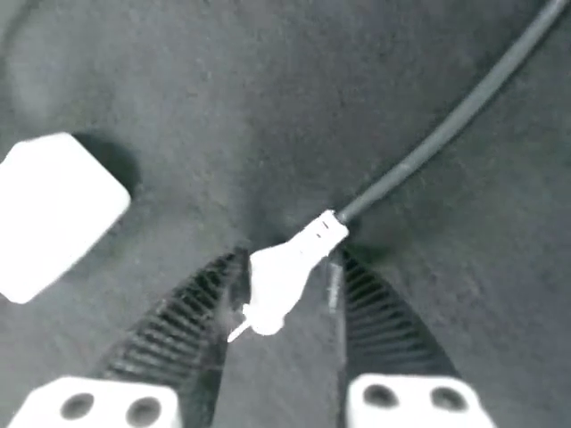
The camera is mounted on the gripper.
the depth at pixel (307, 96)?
0.103 meters
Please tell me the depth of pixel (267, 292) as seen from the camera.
0.119 meters
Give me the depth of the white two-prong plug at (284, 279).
0.116 meters
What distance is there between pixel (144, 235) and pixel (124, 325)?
0.037 meters
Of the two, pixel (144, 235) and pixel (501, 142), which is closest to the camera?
Pixel (501, 142)
